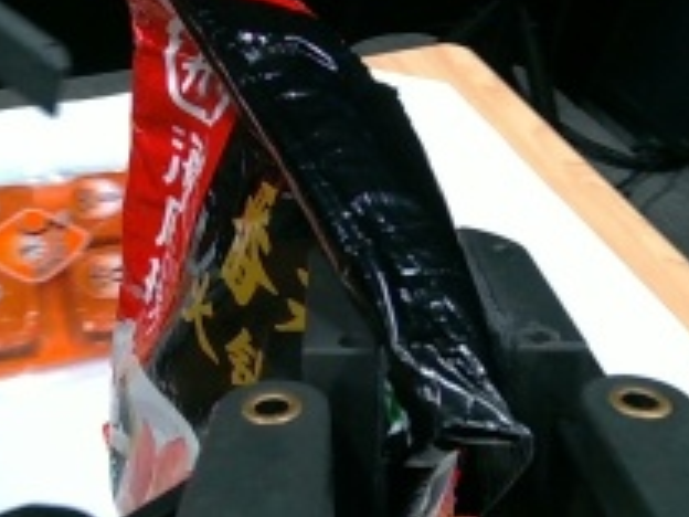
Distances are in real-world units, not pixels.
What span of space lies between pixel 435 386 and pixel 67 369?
364mm

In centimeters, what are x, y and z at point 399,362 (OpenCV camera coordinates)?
(0.6, 1.1, 7.7)

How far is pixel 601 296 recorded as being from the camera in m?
0.49

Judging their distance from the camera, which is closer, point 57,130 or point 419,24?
point 57,130

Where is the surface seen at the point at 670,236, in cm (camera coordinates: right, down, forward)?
(72.8, -4.8, 159.1)

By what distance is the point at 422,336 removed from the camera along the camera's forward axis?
3.10 inches

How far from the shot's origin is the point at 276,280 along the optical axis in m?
0.12

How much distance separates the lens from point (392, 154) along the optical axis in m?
0.10

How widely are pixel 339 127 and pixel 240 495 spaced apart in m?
0.05

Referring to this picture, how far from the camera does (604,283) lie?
0.51m

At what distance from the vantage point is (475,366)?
0.255 feet

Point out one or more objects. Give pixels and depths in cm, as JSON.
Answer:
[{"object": "bag", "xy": [316, 223], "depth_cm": 8.7}]

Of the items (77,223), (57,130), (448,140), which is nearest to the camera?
(77,223)

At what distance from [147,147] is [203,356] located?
0.05 m

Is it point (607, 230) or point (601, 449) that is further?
point (607, 230)

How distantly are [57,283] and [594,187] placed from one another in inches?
16.41

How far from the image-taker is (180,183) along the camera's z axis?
0.15 m

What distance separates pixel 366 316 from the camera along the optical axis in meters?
0.08
